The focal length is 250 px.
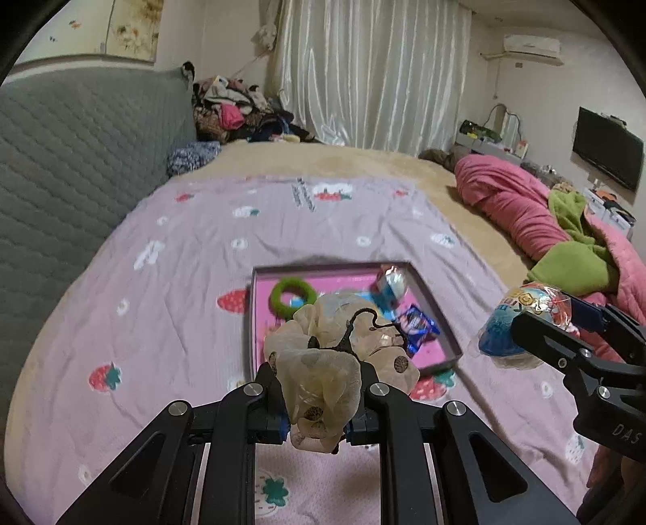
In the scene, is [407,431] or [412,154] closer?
[407,431]

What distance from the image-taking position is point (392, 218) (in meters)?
0.648

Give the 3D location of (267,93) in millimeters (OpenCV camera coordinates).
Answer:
(-508, -1794, 1923)

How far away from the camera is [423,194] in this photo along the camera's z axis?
0.856 metres

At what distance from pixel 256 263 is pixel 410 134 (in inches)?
107.59

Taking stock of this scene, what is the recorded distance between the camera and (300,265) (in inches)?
17.41

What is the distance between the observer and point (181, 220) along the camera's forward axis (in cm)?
55.8

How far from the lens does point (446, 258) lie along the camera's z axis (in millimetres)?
536

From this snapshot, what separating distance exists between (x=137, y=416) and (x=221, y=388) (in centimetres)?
13.0

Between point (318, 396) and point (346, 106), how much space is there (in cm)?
260.4

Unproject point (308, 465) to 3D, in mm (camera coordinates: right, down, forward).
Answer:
(-12, 210, 219)

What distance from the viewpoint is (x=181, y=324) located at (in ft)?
1.128

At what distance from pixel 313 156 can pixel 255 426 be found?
1.280 metres

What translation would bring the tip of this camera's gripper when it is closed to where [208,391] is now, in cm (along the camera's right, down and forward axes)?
(-14.2, 11.2, 14.4)

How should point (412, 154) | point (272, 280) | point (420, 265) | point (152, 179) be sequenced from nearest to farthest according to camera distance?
point (272, 280), point (420, 265), point (152, 179), point (412, 154)

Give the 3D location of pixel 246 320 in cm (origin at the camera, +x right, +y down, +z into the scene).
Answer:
(-11.4, 6.8, 37.6)

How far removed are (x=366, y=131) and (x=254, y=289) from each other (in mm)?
2481

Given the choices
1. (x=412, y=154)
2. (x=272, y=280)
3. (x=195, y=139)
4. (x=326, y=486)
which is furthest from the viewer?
(x=412, y=154)

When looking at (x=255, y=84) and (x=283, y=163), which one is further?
(x=255, y=84)

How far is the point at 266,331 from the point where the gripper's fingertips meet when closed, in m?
0.247

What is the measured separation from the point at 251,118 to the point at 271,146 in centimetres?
42.0

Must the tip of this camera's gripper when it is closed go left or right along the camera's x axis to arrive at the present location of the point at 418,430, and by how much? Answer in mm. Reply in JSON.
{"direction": "right", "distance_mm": 28}

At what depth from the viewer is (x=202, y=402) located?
260mm

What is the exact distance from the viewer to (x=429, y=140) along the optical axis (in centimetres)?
244.3

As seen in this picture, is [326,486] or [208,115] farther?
[208,115]

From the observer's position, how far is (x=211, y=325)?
355 mm

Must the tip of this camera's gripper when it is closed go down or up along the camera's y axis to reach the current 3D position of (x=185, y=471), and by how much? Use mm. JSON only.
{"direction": "down", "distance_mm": 19}
